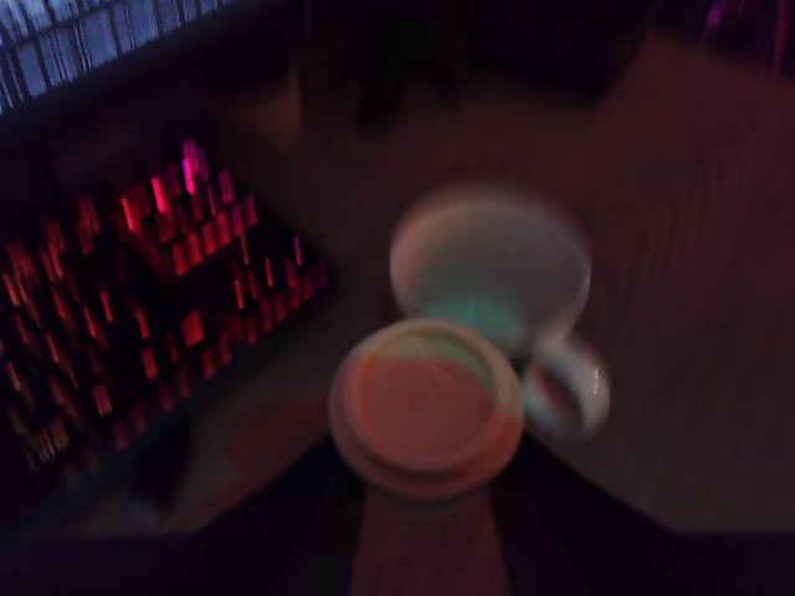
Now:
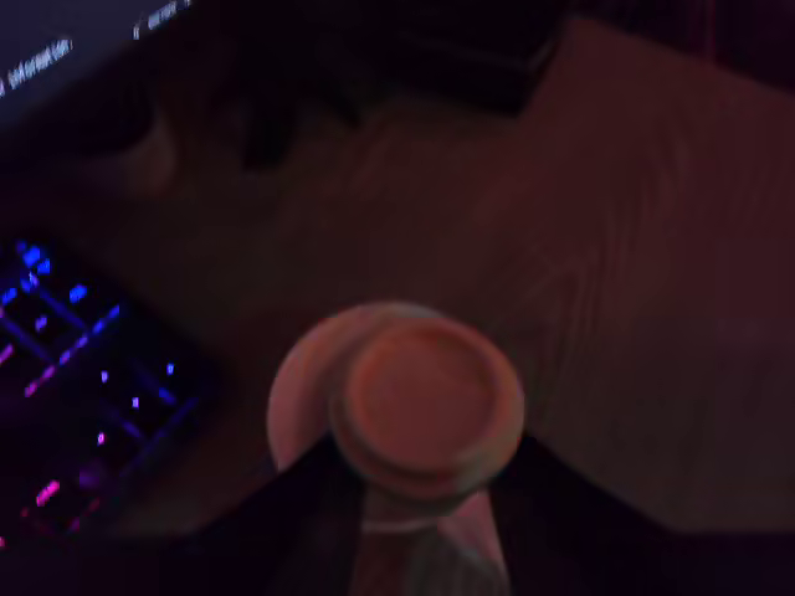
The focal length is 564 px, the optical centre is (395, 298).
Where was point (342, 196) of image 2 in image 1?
[439, 153]
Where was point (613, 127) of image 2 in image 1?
[686, 117]
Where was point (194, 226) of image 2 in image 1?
[312, 165]
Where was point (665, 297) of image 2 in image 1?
[731, 252]
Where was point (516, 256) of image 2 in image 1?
[593, 209]
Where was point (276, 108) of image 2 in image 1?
[386, 83]
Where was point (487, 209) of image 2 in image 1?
[568, 172]
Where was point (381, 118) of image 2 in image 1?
[476, 97]
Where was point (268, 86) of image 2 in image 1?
[383, 62]
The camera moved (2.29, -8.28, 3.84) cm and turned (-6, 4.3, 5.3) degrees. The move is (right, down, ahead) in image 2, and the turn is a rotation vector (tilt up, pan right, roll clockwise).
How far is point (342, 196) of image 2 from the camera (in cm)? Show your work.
Match in image 1: (439, 153)
Lens distortion: small
Corrected for the turn = (439, 153) rotated by (6, -4.3, -5.3) degrees = (381, 87)
Parallax in y = 87 − 196 = -109 px
Pixels from centre = 87 − 298 = -211 px
Depth = (focal length × move down − pixels from centre × move ahead) ÷ parallax = (564 × (-8.28) − (-211) × 3.84) ÷ (-109) = (-4669.92 − (-810.24)) ÷ (-109) = -3859.68 ÷ (-109) = 35.4 cm
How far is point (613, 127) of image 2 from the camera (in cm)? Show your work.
Match in image 1: (686, 117)
Lens distortion: small
Corrected for the turn = (686, 117) rotated by (6, -4.3, -5.3) degrees = (625, 32)
Parallax in y = 32 − 127 = -95 px
Pixels from centre = 32 − 298 = -266 px
Depth = (focal length × move down − pixels from centre × move ahead) ÷ parallax = (564 × (-8.28) − (-266) × 3.84) ÷ (-95) = (-4669.92 − (-1021.44)) ÷ (-95) = -3648.48 ÷ (-95) = 38.4 cm
